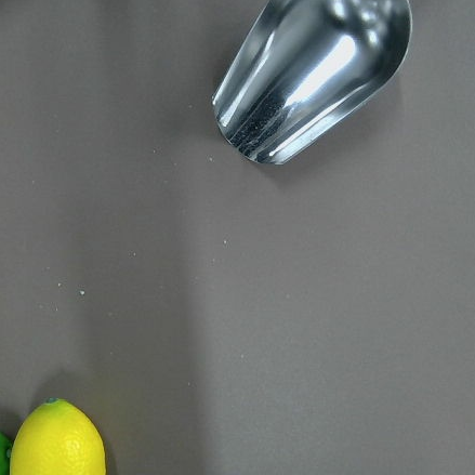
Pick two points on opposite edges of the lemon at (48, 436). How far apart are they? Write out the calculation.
Real size: about 5.8 cm
Edge pixels: (16, 436), (100, 436)
Size in pixels = 100 - 16 = 84 px
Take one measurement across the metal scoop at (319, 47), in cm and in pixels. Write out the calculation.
Real size: about 9.5 cm
Edge pixels: (263, 10), (380, 88)
Size in pixels = sqrt((380 - 263)^2 + (88 - 10)^2) = 141 px
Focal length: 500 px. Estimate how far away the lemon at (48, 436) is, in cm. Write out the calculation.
Depth = focal length * real size / size in pixels = 500 * 5.8 / 84 = 34.5 cm
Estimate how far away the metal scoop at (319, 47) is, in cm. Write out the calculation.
Depth = focal length * real size / size in pixels = 500 * 9.5 / 141 = 33.7 cm
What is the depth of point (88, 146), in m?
0.387
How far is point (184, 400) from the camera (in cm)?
38.3
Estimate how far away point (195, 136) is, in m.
0.379
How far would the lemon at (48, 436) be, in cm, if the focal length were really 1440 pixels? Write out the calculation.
Depth = focal length * real size / size in pixels = 1440 * 5.8 / 84 = 99.4 cm
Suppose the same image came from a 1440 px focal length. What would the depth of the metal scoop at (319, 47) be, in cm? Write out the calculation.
Depth = focal length * real size / size in pixels = 1440 * 9.5 / 141 = 97.0 cm
